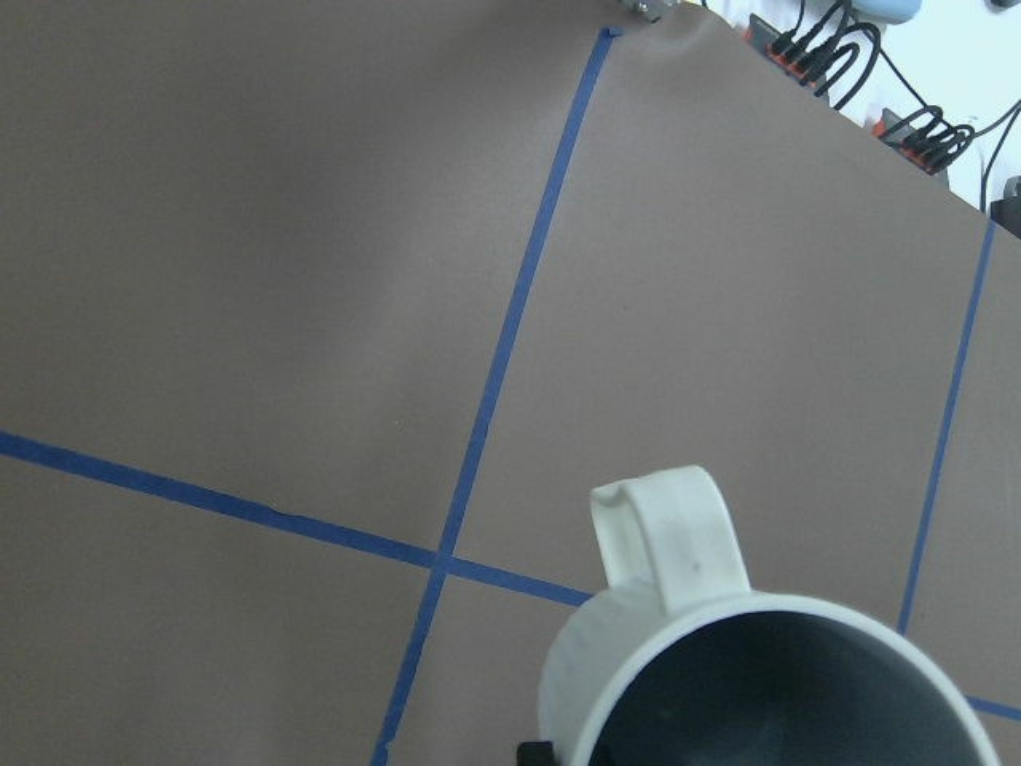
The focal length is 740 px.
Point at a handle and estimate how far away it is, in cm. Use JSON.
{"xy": [664, 530], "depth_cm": 17.4}
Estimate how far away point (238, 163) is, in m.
0.385
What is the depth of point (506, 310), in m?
0.449
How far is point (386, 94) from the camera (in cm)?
41.9
